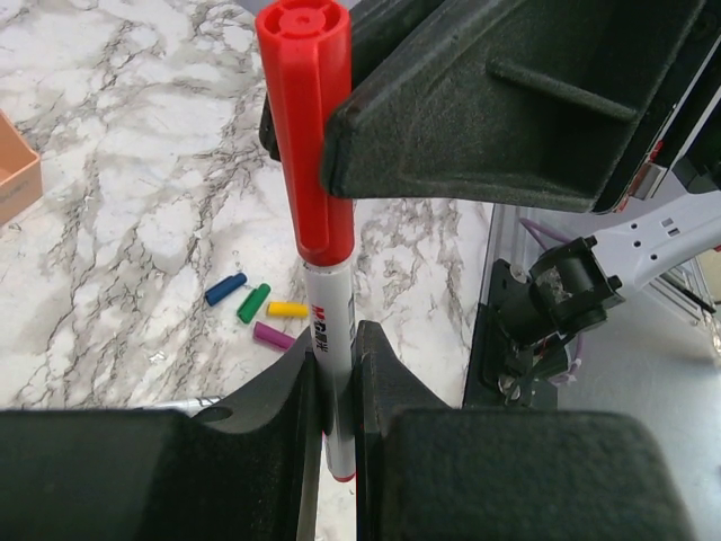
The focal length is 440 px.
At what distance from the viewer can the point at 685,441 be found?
61.8cm

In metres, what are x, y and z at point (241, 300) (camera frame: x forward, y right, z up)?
(0.391, -0.109, -0.021)

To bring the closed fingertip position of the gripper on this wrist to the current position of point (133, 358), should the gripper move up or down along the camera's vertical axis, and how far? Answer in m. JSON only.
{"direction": "down", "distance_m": 0.042}

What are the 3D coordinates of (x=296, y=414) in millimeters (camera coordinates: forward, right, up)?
(81, -12, -25)

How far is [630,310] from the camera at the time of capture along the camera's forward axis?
0.725 metres

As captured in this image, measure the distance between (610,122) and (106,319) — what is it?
0.344 m

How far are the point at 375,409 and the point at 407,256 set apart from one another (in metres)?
0.457

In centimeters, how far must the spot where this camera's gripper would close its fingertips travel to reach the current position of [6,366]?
26.5

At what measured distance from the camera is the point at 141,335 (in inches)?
13.17

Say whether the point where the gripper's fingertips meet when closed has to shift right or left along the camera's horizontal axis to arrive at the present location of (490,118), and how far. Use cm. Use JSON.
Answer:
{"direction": "right", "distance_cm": 3.1}

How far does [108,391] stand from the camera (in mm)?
305

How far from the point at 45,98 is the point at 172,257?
0.624 ft

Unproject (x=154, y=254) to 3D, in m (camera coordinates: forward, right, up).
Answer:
(0.372, -0.177, 0.019)

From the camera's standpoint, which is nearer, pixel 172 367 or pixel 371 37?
pixel 371 37

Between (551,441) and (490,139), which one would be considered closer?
(551,441)

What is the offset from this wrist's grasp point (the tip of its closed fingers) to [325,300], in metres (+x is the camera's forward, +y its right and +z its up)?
(-0.061, -0.001, 0.014)

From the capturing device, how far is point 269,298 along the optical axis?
0.406 meters

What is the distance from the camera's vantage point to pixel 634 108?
0.323 feet

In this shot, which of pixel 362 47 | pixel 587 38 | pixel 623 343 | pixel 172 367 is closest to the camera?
pixel 362 47

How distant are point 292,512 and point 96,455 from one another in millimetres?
49

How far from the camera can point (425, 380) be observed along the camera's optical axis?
0.447 m

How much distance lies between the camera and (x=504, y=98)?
8.4 centimetres

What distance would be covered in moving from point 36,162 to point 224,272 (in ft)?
0.521

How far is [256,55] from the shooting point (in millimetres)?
578

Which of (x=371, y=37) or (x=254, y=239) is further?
(x=254, y=239)

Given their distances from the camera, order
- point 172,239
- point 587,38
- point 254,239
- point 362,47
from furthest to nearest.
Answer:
point 254,239 → point 172,239 → point 587,38 → point 362,47
